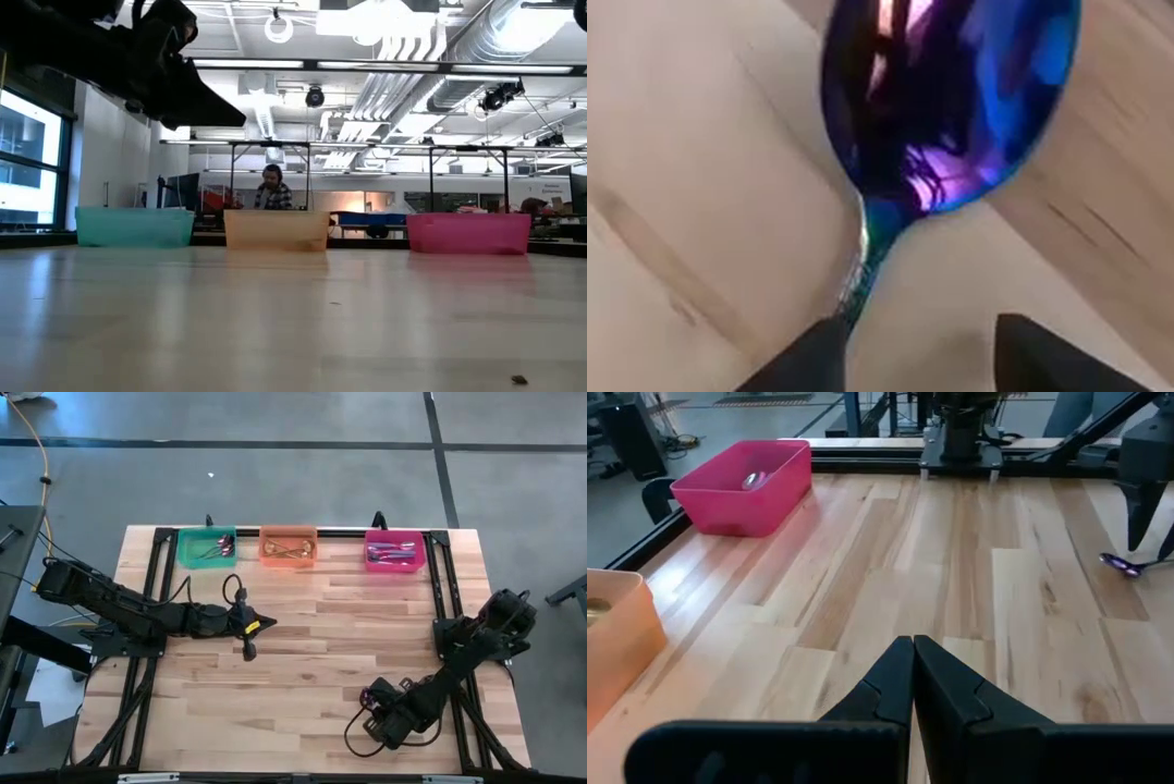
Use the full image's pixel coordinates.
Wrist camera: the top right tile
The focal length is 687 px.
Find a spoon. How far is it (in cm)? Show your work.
Position in the image: (952, 28)
Endpoints: (819, 81), (1066, 81)
Apparent span = 1066 - 819 = 247 px
True span ≈ 3.6 cm
Depth = focal length × true span / apparent span = 687 × 3.6 / 247 = 10.0 cm
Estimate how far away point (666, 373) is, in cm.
12.1
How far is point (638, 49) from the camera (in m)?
0.112
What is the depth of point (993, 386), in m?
0.114
